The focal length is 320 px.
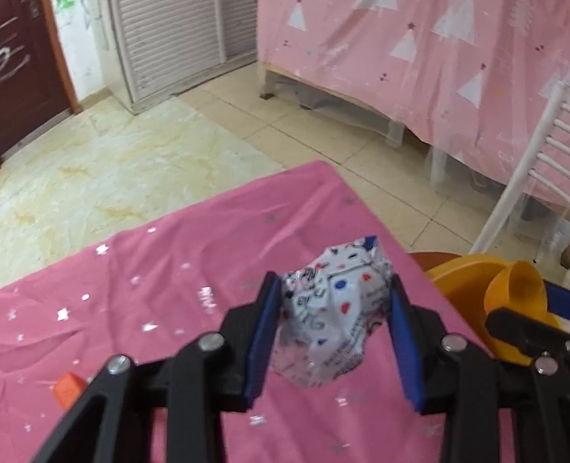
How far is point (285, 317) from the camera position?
11.0 centimetres

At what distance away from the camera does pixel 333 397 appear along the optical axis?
0.191 metres

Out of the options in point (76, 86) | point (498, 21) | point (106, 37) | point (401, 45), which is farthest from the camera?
point (76, 86)

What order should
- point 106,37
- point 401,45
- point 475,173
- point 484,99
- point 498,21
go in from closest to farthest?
point 498,21, point 484,99, point 401,45, point 475,173, point 106,37

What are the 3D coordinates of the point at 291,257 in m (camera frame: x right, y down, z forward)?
(0.005, 0.021, 0.262)

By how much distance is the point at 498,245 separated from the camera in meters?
1.125

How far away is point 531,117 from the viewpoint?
0.884 m

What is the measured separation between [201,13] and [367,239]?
2243 mm

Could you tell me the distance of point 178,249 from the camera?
0.884 feet

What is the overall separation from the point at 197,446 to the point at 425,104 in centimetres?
137.1

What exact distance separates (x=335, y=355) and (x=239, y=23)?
251.7 cm

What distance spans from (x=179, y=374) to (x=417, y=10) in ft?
4.621

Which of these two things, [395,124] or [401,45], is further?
[395,124]

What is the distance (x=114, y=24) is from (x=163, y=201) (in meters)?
1.143

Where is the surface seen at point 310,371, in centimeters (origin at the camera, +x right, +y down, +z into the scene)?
(0.7, 4.8, 10.2)

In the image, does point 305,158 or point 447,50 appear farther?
point 305,158

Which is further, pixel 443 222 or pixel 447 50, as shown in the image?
pixel 443 222

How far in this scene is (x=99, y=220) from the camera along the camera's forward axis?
52.21 inches

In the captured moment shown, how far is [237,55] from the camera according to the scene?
7.174 feet

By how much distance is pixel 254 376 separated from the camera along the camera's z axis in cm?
7.6

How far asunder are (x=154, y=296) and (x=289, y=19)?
161.3 centimetres

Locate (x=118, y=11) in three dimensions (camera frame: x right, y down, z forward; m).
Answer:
(-1.031, -1.220, 1.322)

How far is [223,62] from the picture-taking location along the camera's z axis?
212.1 centimetres
